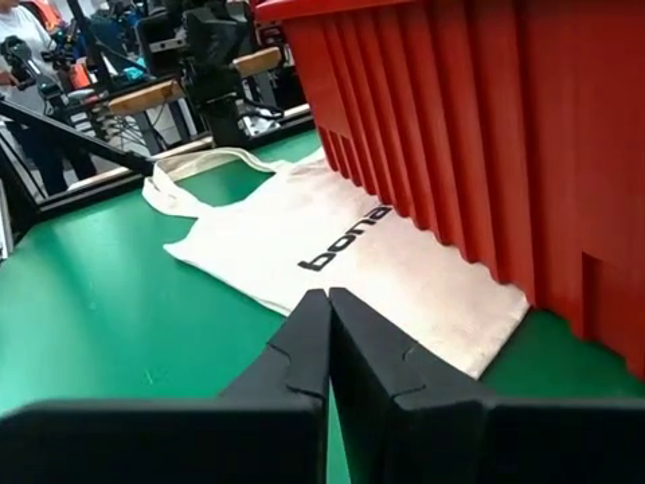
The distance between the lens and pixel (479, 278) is 31 centimeters.
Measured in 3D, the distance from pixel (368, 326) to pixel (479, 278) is 24 centimeters.
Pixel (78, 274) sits 46 centimeters from the camera.
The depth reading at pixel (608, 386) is 23 centimeters.
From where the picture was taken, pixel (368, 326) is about 8 centimeters away.
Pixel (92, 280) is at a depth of 45 centimeters.
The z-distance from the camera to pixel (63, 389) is 31 centimeters.
